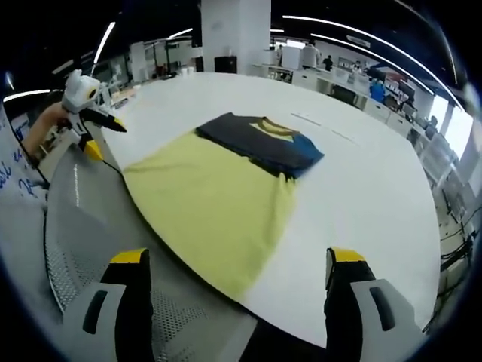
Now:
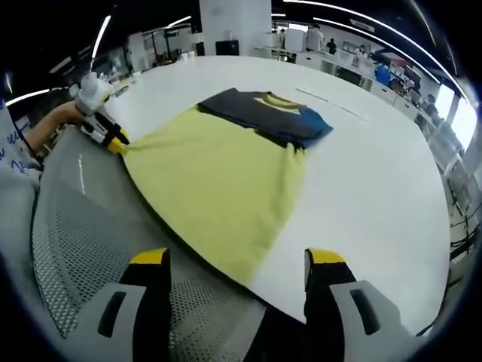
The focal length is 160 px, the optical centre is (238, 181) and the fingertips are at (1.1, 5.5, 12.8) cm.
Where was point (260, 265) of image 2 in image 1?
[253, 284]
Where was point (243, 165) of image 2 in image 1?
[238, 194]
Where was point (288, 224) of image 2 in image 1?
[278, 248]
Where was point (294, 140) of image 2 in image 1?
[285, 170]
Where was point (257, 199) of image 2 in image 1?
[250, 226]
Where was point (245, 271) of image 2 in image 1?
[239, 290]
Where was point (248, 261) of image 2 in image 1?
[241, 281]
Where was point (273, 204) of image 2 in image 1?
[264, 230]
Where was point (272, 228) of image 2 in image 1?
[263, 252]
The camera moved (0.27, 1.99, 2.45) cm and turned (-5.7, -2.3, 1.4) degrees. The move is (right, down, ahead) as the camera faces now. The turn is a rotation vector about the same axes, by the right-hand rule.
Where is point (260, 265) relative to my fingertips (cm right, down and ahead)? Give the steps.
Match in image 1: (253, 284)
Lens distortion: too large to triangulate
Depth by eye ≈ 16.3 cm
Right of the camera ≈ 2.6 cm
Down from the camera ≈ 9.5 cm
From the fingertips = (right, down, depth) − fingertips = (2.6, 9.5, 16.3) − (1.1, 5.5, 12.8) = (1.5, 4.0, 3.5) cm
Is that point where the fingertips would close? no
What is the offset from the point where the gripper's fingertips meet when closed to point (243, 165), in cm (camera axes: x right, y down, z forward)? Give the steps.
Match in image 1: (238, 194)
Lens distortion: small
Without the rotation = (238, 194) rotated by (5.7, 2.3, -1.4) degrees = (245, 178)
Disparity in y = 178 − 165 = 13 px
Pixels from centre = 178 − 181 = -3 px
Depth = (focal length × move down − pixels from centre × move ahead) / disparity = (160 × 1.99 − (-3) × 2.45) / 13 = (318.4 − (-7.35)) / 13 = 325.75 / 13 = 25.1 cm
Right of the camera = (x − centre x) × depth / focal length = (243 − 238) × 25.1 / 160 = 0.8 cm
Down from the camera = (y − centre y) × depth / focal length = (165 − 181) × 25.1 / 160 = -2.5 cm
From the fingertips = (right, down, depth) − fingertips = (0.8, -2.5, 25.1) − (1.1, 5.5, 12.8) = (-0.3, -8.0, 12.3) cm
Is that point where the fingertips would close? no
